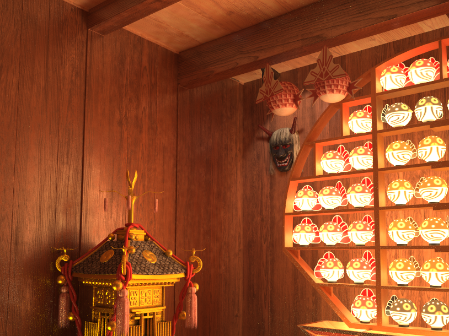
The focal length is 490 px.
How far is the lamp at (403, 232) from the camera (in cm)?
270.3
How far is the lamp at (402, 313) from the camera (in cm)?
266.0
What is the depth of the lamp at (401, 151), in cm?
275.1
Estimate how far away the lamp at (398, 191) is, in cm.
271.8
